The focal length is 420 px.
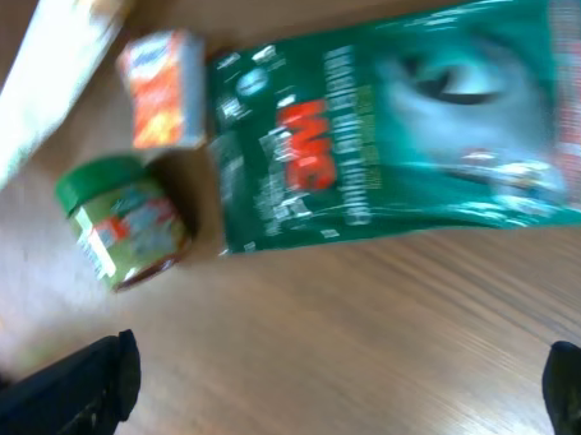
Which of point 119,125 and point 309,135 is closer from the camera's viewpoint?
point 309,135

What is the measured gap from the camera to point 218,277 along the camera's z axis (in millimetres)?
338

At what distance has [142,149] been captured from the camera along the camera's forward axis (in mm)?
347

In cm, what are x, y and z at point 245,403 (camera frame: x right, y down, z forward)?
(-3.6, 15.4, 34.8)

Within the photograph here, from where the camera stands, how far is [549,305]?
0.24 m

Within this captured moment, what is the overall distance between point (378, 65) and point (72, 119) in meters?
0.27

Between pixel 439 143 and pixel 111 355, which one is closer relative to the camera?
pixel 111 355

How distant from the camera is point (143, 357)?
0.38 metres

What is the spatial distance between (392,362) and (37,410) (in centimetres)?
25.8

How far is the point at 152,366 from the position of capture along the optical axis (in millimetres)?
381

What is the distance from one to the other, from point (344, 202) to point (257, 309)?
0.385 ft

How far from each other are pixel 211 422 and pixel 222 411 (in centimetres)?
1.8

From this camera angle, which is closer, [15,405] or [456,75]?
[15,405]

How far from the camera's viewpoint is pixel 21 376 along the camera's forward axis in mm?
455

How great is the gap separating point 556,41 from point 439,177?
9.6cm

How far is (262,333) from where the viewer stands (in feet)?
1.08

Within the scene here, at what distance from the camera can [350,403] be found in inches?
12.22

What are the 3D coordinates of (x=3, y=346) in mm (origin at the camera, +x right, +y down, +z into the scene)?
(-295, 133, 457)

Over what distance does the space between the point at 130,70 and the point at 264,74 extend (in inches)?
3.98

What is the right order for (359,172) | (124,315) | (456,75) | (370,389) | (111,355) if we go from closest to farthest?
(111,355) → (456,75) → (359,172) → (370,389) → (124,315)

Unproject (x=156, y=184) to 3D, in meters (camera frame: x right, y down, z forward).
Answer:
(-0.099, -0.025, 0.318)

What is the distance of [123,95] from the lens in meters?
0.35

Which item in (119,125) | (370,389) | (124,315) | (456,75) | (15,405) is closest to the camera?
(15,405)
